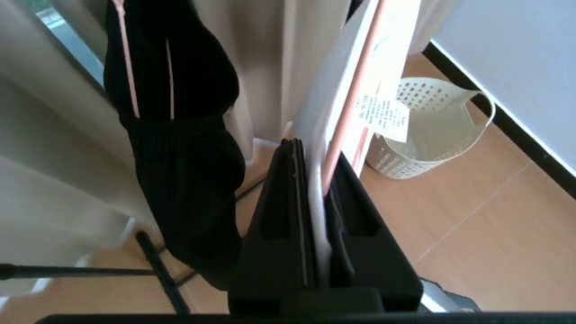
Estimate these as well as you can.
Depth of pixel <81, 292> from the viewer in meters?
1.23
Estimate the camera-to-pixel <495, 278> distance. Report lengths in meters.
1.20
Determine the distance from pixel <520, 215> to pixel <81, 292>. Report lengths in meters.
1.95
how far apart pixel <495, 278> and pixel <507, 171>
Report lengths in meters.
0.51
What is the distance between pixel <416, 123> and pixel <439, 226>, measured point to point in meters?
0.48
